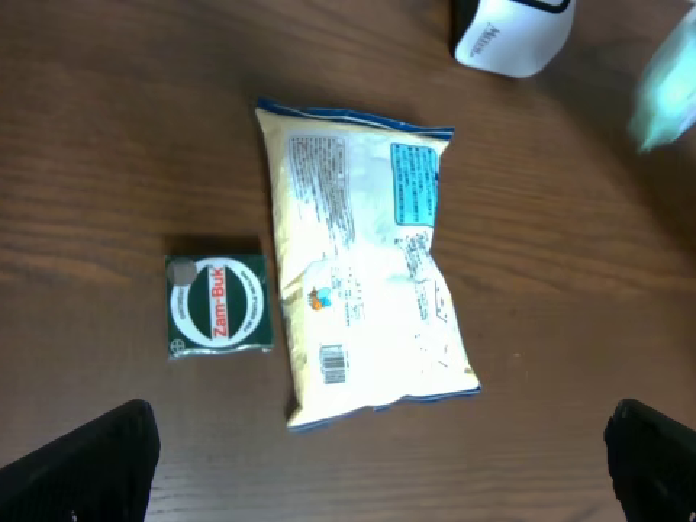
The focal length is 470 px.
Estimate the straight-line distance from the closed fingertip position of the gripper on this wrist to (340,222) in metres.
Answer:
0.213

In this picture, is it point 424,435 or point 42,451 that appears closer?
point 42,451

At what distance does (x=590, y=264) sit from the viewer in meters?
0.419

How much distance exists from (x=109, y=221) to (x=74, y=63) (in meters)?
0.110

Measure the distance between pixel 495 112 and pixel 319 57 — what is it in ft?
0.532

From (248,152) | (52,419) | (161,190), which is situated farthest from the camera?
(248,152)

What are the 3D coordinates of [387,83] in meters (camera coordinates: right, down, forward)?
(0.034, -0.147, 0.388)

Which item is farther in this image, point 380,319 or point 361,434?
point 361,434

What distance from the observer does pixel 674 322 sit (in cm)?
43.8

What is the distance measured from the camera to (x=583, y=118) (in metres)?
0.446

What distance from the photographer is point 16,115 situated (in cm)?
30.8

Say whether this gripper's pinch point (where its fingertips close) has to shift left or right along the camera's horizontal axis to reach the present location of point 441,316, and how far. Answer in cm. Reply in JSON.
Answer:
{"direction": "right", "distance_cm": 5.6}

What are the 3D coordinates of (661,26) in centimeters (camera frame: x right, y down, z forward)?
(35.3, -26.3, 50.2)

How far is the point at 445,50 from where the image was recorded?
411mm

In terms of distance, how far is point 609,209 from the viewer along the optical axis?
0.437 meters

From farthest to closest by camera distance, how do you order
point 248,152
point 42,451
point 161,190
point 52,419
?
point 248,152 > point 161,190 > point 52,419 > point 42,451

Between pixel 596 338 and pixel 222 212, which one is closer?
pixel 222 212

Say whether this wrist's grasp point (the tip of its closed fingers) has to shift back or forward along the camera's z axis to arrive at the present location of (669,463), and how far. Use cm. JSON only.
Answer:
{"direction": "back", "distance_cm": 2.2}

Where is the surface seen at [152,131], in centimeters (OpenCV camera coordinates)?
(-13.3, -8.9, 33.0)

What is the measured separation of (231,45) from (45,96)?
128 millimetres

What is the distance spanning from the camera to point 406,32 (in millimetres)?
402

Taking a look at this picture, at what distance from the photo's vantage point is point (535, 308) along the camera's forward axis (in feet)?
1.293

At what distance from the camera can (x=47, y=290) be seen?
29.6 centimetres

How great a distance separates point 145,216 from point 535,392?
1.072 ft

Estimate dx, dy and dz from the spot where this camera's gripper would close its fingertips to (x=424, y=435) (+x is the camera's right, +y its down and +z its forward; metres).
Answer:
(0.052, 0.097, 0.253)

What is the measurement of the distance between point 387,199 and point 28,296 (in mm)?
225

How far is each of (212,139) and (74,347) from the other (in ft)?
0.530
